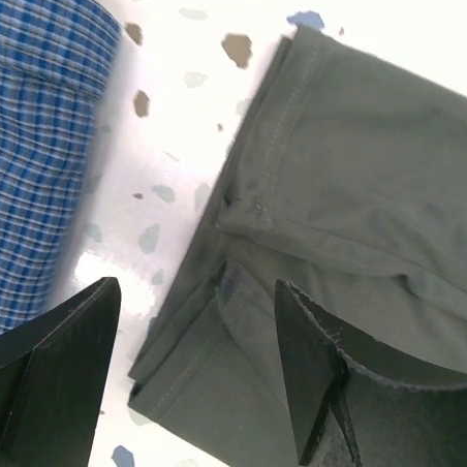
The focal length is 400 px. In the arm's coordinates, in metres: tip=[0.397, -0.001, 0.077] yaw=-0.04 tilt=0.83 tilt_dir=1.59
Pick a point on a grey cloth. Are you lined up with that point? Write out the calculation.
Grey cloth: pixel (373, 190)
Spot straight below the gripper: (209, 267)
Gap right in the image: about 0.085 m
Gap up in the image: about 0.041 m
Image right, in the arm's axes = (cos(yaw), sin(yaw)) = (cos(-0.04), sin(-0.04)) = (0.999, -0.040)
Image up, in the arm's axes = (-sin(yaw), cos(yaw)) = (0.040, 0.999)
Move = gap right * image right + gap up * image up = 0.085 * (0.999, -0.040) + 0.041 * (0.040, 0.999) = (0.087, 0.038) m
Goal = tip + move = (0.397, -0.001) + (0.087, 0.038) = (0.484, 0.037) m
Length of the move = sqrt(0.087^2 + 0.038^2) = 0.095 m
Lined up (within 0.02 m)? 0.095 >= 0.02, so no
